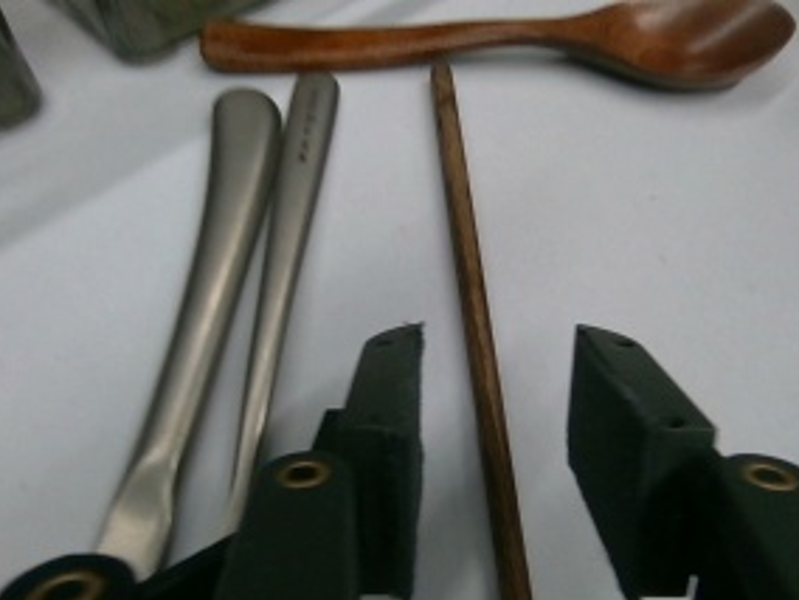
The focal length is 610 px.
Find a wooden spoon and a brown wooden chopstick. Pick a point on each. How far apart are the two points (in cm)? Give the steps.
Wooden spoon: at (673, 43), depth ≈ 18.6 cm
Brown wooden chopstick: at (462, 223), depth ≈ 15.7 cm
Gap across the image ≈ 8.9 cm
Depth gap = 18.6 - 15.7 = 2.9 cm
Total distance = √(gap across the image² + depth gap²) = √(8.9² + 2.9²) = 9.4 cm
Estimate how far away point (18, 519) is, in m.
0.115
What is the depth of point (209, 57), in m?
0.172
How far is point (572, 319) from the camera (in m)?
0.151
